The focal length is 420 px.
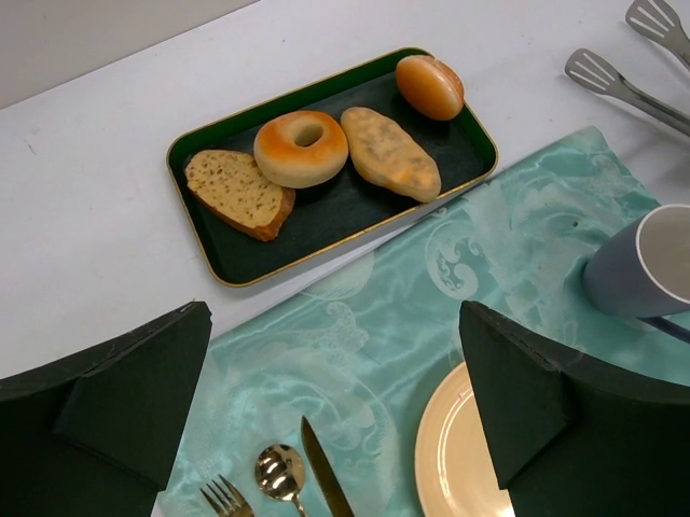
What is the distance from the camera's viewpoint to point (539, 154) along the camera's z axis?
0.45m

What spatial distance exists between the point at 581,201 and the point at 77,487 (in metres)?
0.47

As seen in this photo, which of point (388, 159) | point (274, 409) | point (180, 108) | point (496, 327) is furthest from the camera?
point (180, 108)

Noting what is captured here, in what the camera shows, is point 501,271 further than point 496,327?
Yes

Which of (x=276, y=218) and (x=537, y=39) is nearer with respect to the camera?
(x=276, y=218)

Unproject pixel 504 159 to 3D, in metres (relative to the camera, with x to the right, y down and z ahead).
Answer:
(0.169, -0.113, 0.454)

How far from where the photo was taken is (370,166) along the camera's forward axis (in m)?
0.41

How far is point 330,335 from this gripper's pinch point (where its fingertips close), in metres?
0.25

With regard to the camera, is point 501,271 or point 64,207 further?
point 64,207

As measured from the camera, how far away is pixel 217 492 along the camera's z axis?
1.159 ft

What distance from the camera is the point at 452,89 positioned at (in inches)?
16.57

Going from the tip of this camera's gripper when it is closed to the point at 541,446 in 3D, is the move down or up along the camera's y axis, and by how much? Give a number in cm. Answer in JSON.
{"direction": "down", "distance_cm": 2.1}

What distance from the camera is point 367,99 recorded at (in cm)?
47.6

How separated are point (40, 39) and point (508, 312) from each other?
1.819ft

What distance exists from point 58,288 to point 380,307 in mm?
317

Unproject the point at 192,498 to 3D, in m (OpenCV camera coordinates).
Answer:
(-0.131, 0.197, 0.352)

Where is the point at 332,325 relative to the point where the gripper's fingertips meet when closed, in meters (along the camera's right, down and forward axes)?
(-0.009, 0.041, 0.247)

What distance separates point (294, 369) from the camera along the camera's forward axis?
385mm

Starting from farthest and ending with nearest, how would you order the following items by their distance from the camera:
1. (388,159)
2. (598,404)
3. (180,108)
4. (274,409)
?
(180,108), (388,159), (274,409), (598,404)

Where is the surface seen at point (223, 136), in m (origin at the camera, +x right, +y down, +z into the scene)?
(-0.136, -0.140, 0.460)

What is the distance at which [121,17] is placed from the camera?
1.512ft

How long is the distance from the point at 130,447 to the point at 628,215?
19.00 inches

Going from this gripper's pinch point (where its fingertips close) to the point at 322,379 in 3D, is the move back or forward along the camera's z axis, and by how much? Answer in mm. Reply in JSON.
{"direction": "forward", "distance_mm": 233}

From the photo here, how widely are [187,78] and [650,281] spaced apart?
0.51 meters

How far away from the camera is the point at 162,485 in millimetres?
116

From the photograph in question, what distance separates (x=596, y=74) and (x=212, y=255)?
478mm

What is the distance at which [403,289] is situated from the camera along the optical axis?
406 millimetres
